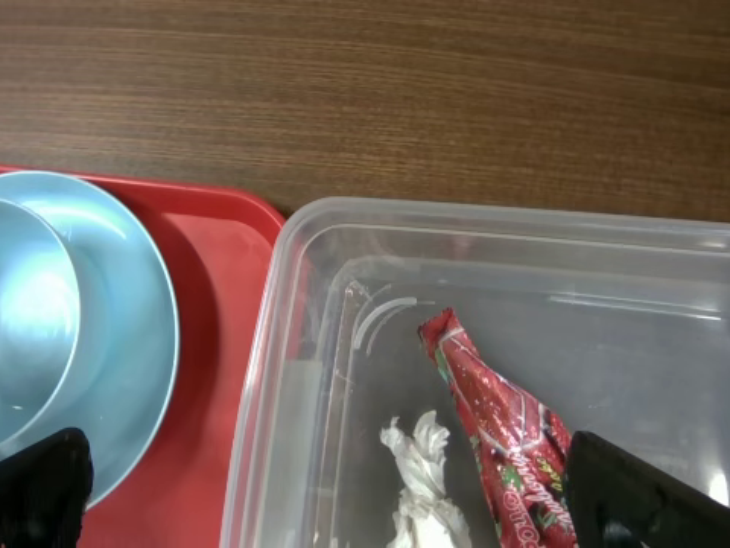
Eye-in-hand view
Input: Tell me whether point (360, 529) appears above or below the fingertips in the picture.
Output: below
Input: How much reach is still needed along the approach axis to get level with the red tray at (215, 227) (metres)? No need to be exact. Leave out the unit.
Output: 0.18
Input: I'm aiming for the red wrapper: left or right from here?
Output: right
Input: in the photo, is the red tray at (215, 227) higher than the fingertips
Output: yes
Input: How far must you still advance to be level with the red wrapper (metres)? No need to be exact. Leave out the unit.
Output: 0.09
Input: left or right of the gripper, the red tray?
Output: left
